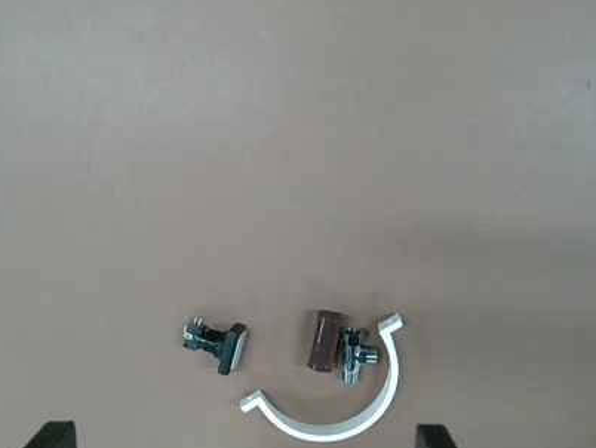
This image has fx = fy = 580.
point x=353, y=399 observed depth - 63.9 cm
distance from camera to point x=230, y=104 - 59.3 cm
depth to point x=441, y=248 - 61.4 cm
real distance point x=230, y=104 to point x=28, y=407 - 41.2 cm
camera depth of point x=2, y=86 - 59.0 cm
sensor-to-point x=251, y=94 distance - 59.1 cm
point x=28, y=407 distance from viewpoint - 64.1 cm
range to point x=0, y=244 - 61.4 cm
